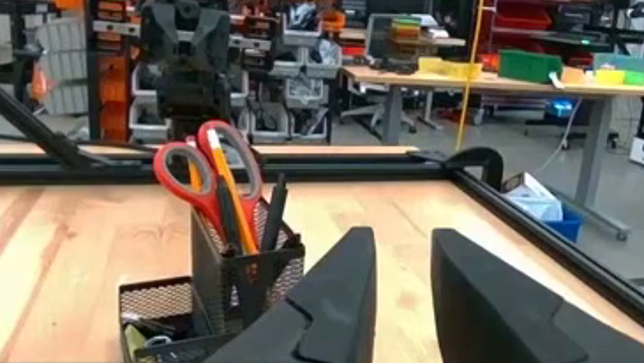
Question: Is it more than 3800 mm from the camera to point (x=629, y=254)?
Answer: no

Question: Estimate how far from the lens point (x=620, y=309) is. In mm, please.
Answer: 497 mm

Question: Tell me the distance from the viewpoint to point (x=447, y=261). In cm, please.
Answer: 9.1 cm

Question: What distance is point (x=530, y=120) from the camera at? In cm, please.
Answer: 485.7 cm

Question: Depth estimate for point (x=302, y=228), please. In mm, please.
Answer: 633 mm

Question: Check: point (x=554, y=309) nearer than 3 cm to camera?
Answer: no

